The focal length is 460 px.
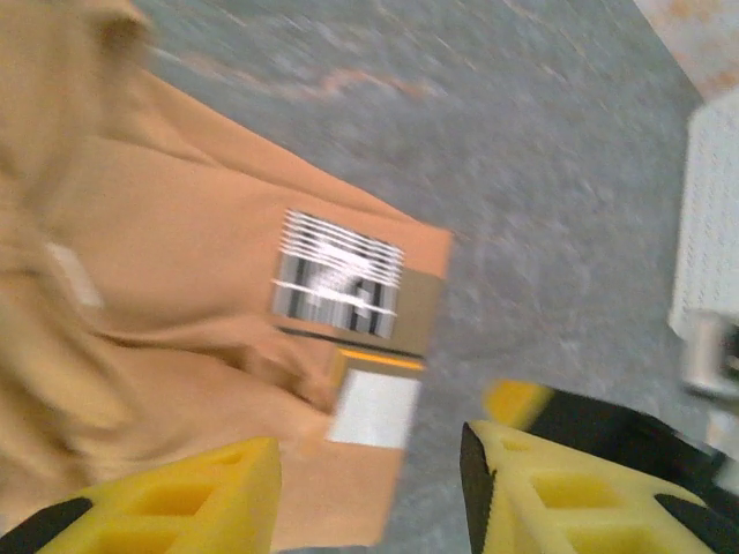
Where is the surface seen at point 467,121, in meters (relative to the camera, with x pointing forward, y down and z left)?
(0.332, -0.115, -0.076)

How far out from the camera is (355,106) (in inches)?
10.89

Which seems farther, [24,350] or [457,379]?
[457,379]

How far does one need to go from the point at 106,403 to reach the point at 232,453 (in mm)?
138

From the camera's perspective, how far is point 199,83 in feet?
0.736

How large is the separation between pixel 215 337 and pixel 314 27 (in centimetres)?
18.7

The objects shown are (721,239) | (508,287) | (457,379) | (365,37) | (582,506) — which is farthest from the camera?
(721,239)

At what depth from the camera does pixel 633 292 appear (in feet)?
1.568

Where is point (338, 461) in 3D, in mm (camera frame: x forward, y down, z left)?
(263, 106, 15)

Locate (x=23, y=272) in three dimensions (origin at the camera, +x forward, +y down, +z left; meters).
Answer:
(0.181, -0.002, 0.137)

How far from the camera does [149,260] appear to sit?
207 mm

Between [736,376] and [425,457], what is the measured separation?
0.613 feet

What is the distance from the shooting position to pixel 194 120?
8.74 inches

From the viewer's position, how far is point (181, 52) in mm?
219

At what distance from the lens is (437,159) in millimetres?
316

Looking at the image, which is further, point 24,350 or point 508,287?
point 508,287

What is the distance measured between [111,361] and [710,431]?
0.741 metres

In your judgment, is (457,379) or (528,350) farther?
(528,350)

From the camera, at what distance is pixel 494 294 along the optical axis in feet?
1.152

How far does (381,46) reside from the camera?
0.943ft

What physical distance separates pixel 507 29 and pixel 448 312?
230 millimetres

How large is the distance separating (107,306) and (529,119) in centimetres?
33.8

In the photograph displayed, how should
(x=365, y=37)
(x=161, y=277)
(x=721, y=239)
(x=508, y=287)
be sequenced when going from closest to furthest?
(x=161, y=277) < (x=365, y=37) < (x=508, y=287) < (x=721, y=239)
